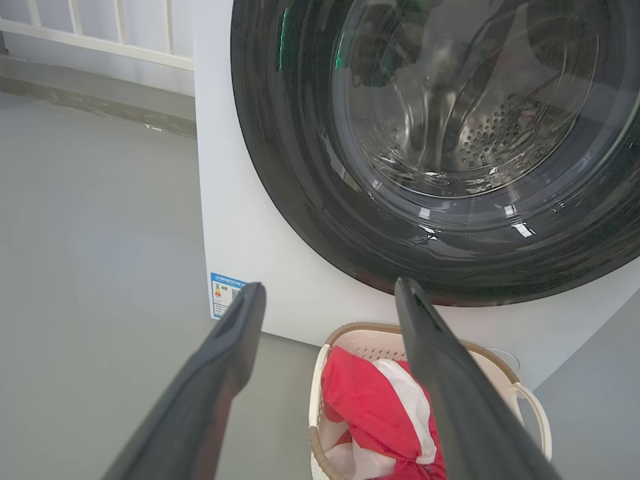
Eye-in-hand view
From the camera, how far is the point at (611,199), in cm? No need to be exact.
around 29 cm
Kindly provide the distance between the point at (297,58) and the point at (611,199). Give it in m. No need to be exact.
around 0.33 m
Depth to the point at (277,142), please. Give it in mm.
around 344 mm
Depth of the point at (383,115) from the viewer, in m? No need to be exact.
around 0.35 m
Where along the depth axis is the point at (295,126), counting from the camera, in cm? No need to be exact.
around 34 cm
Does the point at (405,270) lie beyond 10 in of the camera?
yes
